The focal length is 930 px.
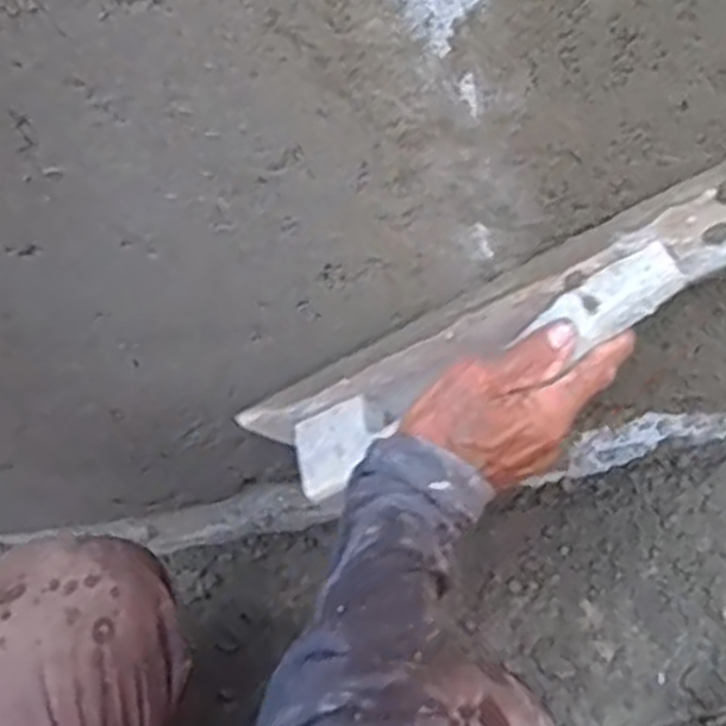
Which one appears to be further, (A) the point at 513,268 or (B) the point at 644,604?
(B) the point at 644,604

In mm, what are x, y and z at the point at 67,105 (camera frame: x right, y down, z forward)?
(-126, -111, 414)

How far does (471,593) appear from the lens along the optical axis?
33.65 inches

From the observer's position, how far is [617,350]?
0.55 meters

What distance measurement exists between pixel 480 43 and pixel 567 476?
22.92 inches

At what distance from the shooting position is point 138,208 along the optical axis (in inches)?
18.86

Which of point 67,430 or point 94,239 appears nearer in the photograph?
point 94,239

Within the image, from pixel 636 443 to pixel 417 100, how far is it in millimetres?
540

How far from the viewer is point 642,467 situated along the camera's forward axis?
883mm

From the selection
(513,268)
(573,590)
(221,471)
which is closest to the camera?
(513,268)

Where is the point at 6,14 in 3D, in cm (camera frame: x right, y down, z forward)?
(-13.7, -13.5, 37.4)

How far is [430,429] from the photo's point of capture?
52.6 cm

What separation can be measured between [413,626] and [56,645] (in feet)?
0.72

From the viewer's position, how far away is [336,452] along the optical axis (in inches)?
24.75

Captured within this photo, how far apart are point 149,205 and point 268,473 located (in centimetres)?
34.4

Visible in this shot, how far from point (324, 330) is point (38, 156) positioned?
211 millimetres

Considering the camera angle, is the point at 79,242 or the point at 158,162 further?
the point at 79,242

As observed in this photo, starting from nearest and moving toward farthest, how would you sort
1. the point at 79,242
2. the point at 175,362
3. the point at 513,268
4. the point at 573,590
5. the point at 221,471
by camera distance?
the point at 79,242 → the point at 513,268 → the point at 175,362 → the point at 221,471 → the point at 573,590

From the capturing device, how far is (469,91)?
431 mm

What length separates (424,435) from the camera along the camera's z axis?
52.7cm

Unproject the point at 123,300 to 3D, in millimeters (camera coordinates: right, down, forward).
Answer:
(-134, -36, 546)

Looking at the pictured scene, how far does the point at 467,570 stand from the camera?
34.03 inches

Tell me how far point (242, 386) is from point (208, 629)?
341 millimetres
